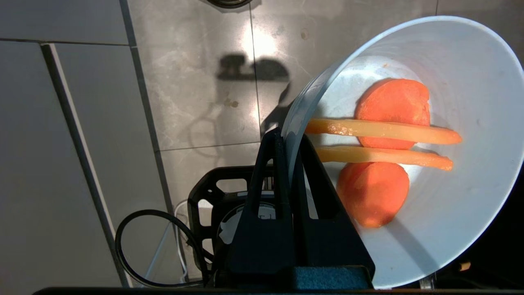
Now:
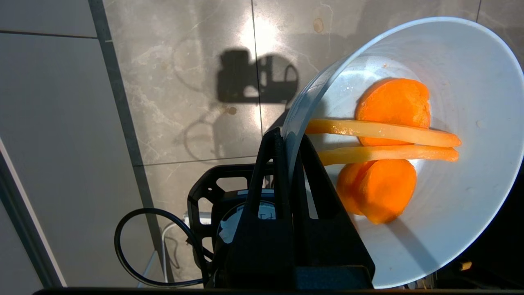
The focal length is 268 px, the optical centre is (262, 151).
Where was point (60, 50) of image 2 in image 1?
[106, 55]
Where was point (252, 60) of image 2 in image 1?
[250, 62]
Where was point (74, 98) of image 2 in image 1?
[114, 92]
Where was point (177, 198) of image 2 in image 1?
[188, 179]
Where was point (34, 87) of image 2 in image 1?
[92, 82]
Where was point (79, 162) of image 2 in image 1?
[118, 140]
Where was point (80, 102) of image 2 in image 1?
[118, 94]
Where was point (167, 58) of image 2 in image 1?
[181, 61]
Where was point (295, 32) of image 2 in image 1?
[286, 39]
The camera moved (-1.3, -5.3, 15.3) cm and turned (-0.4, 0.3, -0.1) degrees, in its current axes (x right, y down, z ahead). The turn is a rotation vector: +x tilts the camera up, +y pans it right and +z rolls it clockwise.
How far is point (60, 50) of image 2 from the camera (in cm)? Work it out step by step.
Same point in image 1: (106, 55)
Lens distortion: small
With the camera's turn undone = (106, 55) rotated by (0.4, -0.3, 0.1) degrees = (104, 52)
Parallax in x = 104 - 60 = 44 px
Pixels from centre = 104 - 262 = -158 px
Depth = (focal length * move right - pixels from centre * move ahead) / parallax = (268 * (-1.3) - (-158) * 15.3) / 44 = (-348.4 - (-2417.4)) / 44 = 2069 / 44 = 47.0 cm
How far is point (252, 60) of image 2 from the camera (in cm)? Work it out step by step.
Same point in image 1: (250, 62)
Lens distortion: small
With the camera's turn undone = (250, 62) rotated by (0.4, -0.3, 0.1) degrees = (249, 60)
Parallax in x = 249 - 252 = -3 px, too small to triangulate
Depth ≈ 71.8 cm
